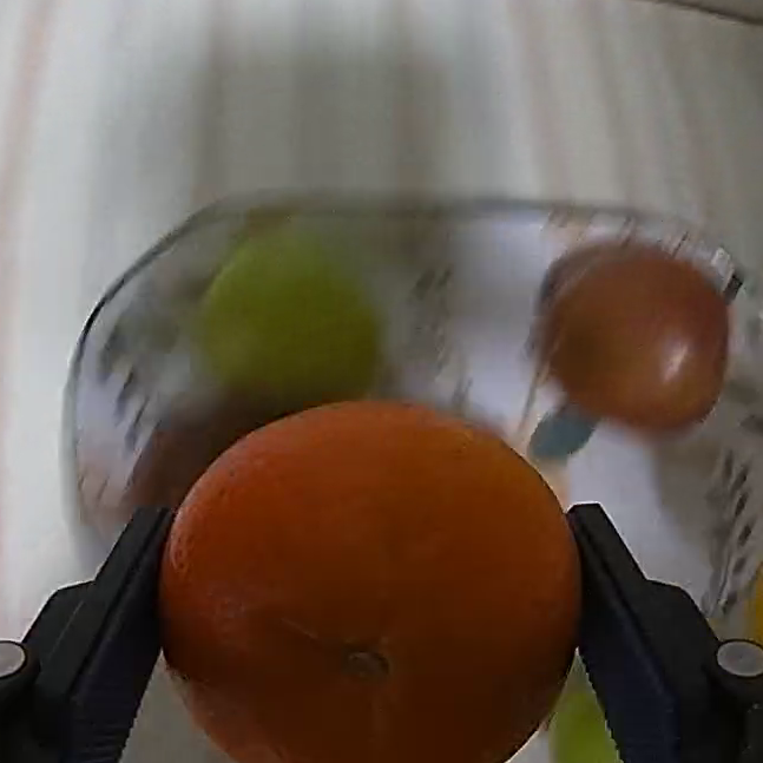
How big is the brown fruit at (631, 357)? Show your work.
Actual size ≈ 6.0 cm
Opposite edges: (623, 424), (646, 244)
Size in the image = √((646 − 623)² + (424 − 244)²) = 181 px
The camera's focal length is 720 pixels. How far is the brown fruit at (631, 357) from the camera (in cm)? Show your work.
Distance from the camera = focal length × actual size / size in the image = 720 × 6.0 / 181 = 23.9 cm
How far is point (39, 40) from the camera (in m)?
0.276
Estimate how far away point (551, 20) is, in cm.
31.9
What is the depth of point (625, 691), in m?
0.079
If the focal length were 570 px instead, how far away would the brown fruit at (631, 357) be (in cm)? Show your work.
Distance from the camera = focal length × actual size / size in the image = 570 × 6.0 / 181 = 18.9 cm
